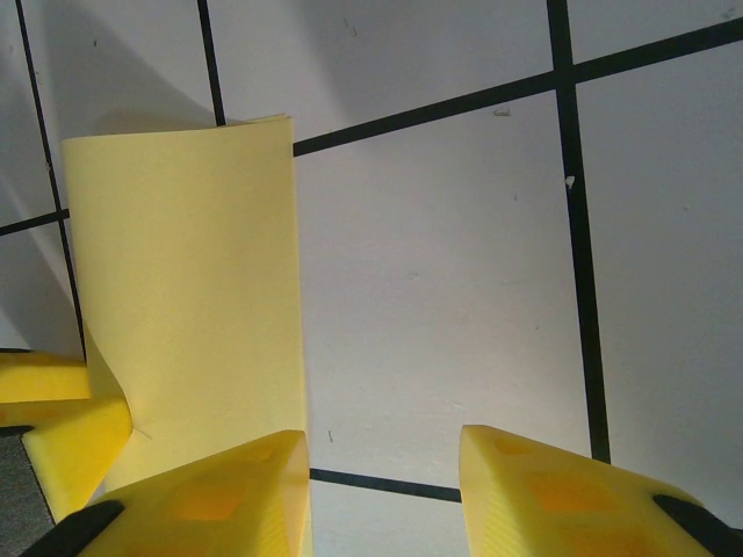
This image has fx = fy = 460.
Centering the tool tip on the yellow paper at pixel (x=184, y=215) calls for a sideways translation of 0.07 meters left.
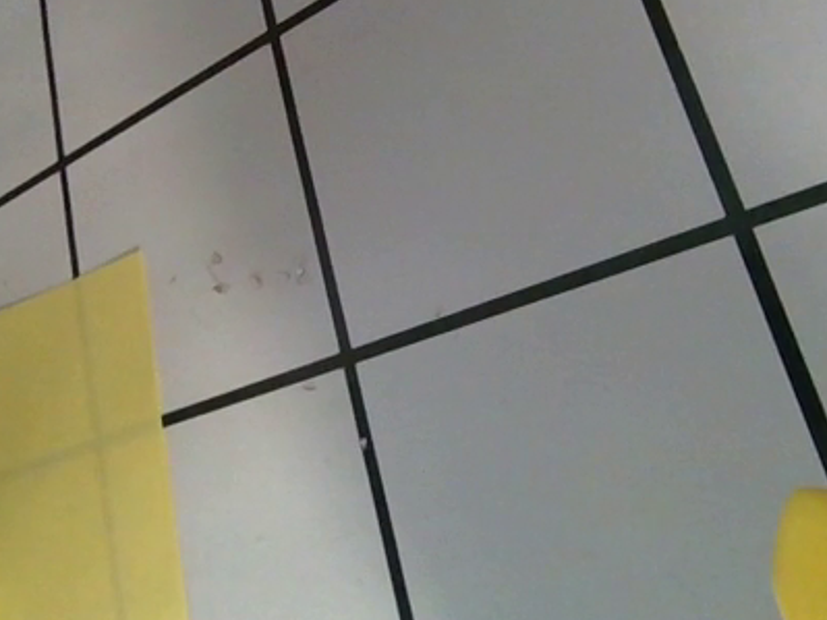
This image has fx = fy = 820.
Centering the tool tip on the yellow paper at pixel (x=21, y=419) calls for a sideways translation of 0.12 meters left.
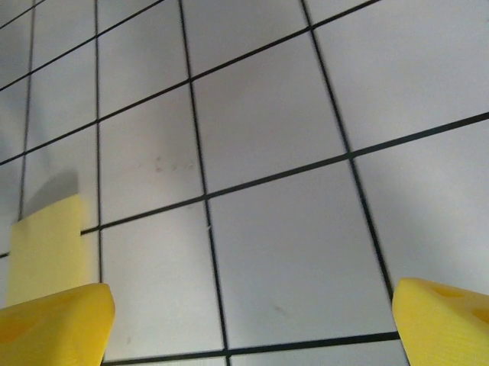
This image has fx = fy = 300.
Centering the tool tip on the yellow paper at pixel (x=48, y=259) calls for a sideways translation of 0.17 meters left.
